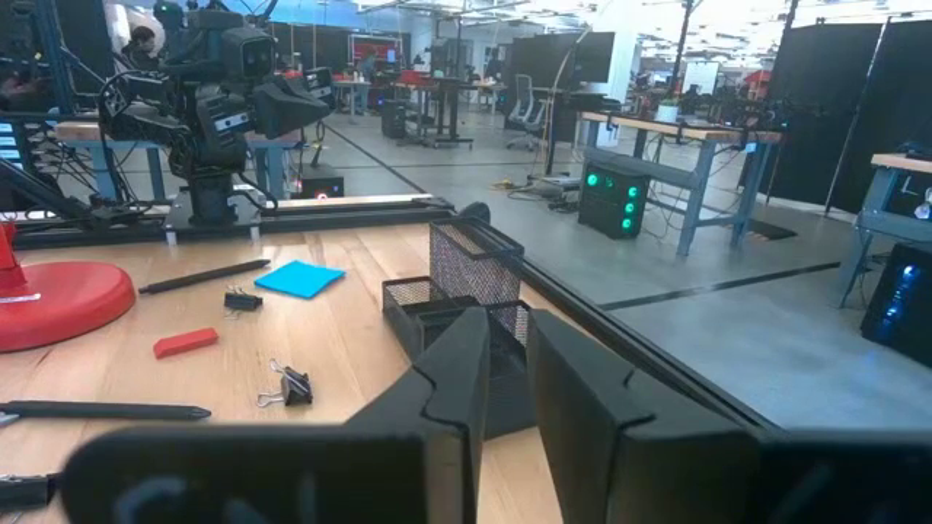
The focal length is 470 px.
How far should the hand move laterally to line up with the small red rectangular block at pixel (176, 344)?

Left: 0.265 metres

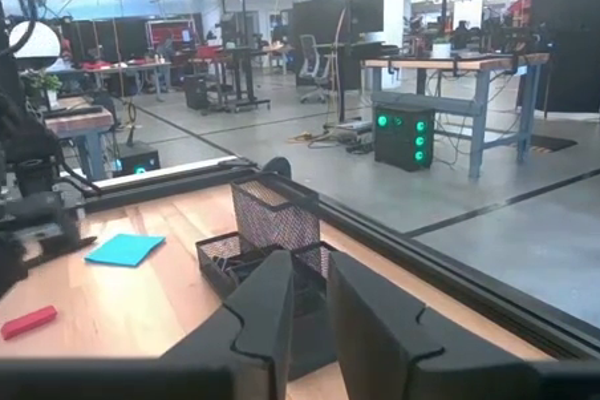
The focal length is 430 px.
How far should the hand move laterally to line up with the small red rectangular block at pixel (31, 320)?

Left: 0.248 metres

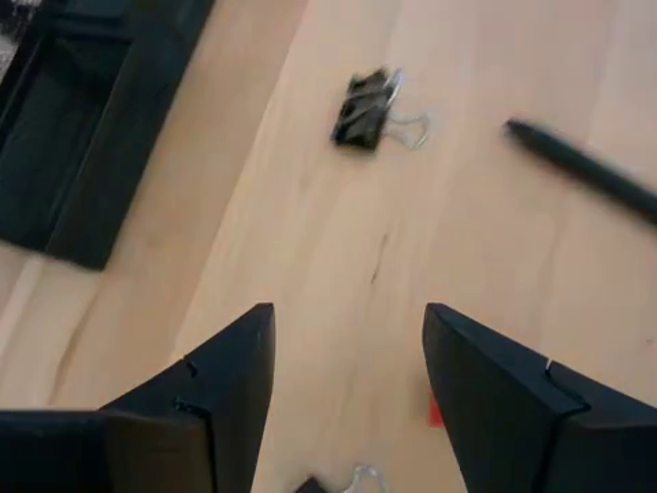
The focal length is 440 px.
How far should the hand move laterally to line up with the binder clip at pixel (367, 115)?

Right: 0.019 metres

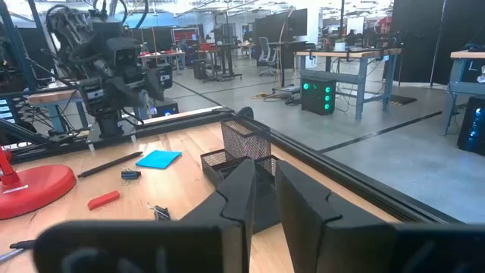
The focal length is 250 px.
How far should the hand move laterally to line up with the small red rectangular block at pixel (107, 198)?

Left: 0.245 metres

